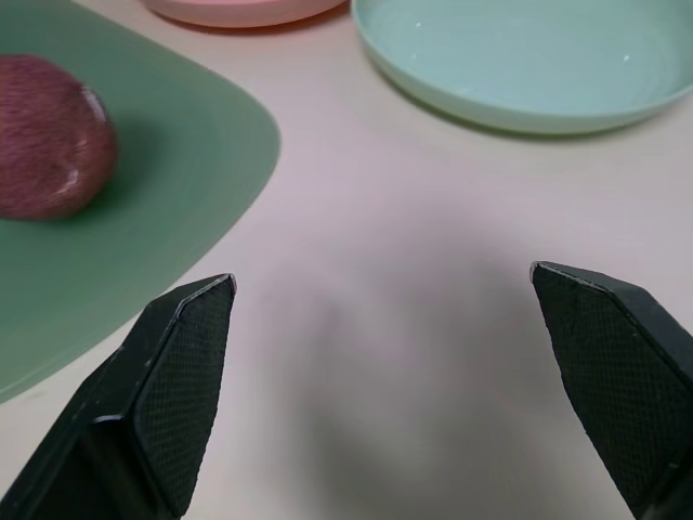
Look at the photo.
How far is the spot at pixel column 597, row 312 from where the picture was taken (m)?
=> 0.08 m
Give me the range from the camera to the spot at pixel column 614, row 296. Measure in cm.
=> 7 cm
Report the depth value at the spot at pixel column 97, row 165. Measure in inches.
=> 7 in
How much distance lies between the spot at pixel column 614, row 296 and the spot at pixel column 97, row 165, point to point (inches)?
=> 7 in
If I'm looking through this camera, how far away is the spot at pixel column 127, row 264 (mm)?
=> 174 mm
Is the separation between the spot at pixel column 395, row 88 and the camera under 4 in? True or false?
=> false
